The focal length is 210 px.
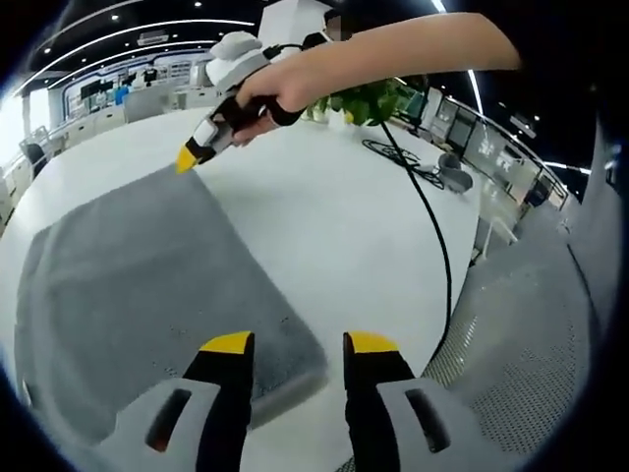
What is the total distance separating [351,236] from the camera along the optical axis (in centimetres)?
25.9

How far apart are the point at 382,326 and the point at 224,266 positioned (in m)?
0.160

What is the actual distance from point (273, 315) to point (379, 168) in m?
0.454

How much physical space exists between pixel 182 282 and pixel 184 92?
273.2cm

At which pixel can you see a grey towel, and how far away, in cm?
(147, 285), 14.9 cm

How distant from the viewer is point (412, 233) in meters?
0.298

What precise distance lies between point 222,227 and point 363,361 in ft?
0.658

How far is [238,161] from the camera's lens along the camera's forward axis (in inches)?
14.04

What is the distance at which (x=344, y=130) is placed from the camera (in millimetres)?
708

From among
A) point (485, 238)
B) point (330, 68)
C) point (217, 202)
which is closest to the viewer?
point (330, 68)

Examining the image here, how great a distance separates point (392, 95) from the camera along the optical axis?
22.08 inches

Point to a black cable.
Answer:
(432, 216)

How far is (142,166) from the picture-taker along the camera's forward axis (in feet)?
0.993

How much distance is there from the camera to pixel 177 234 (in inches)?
7.93

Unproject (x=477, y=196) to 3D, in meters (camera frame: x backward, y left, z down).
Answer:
(-0.619, -0.682, -0.175)

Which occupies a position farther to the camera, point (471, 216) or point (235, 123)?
point (471, 216)

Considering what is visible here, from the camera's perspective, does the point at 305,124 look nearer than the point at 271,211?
No

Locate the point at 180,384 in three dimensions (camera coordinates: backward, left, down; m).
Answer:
(-0.052, 0.046, 0.053)

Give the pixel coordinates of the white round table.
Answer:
(334, 206)

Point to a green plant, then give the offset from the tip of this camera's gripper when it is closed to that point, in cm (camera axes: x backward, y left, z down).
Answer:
(369, 98), offset (-42.4, -20.4, -51.1)

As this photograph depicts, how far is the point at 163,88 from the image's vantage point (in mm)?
1411
